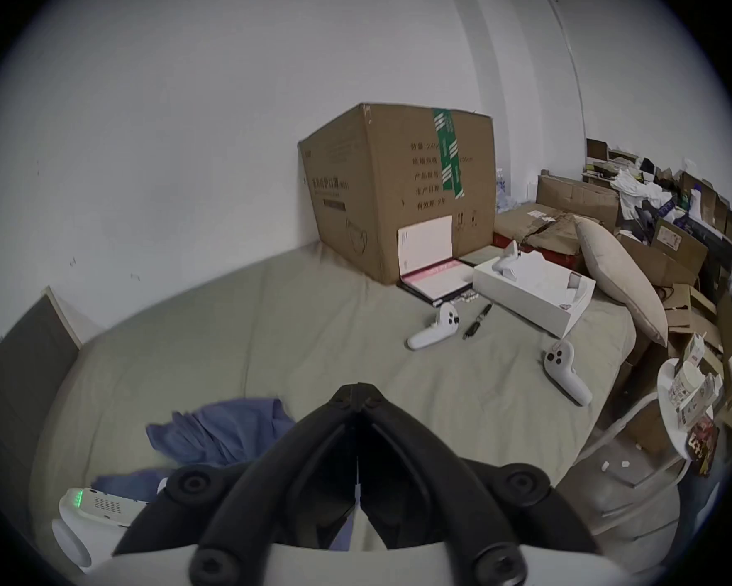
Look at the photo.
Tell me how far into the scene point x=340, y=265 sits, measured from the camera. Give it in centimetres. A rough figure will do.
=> 83 cm
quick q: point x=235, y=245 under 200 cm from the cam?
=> yep
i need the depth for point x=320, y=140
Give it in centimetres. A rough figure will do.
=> 70 cm
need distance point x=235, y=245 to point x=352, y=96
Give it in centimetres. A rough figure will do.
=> 92 cm
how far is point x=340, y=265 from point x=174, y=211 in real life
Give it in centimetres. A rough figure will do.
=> 77 cm
